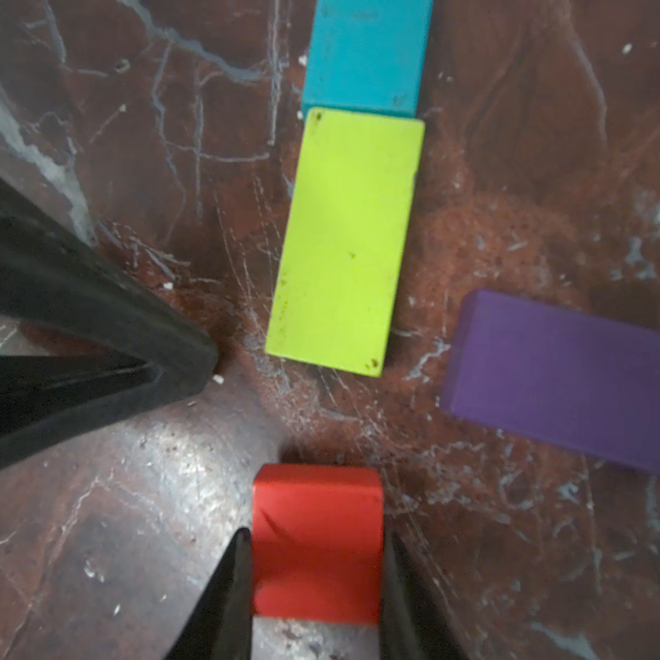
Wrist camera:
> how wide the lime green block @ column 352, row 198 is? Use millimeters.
29 millimeters
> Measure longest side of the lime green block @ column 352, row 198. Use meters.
0.059 meters
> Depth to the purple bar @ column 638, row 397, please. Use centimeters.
8.2 centimeters
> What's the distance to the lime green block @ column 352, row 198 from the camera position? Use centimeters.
9.2 centimeters
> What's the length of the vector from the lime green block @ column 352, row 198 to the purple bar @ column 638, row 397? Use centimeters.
7.7 centimeters
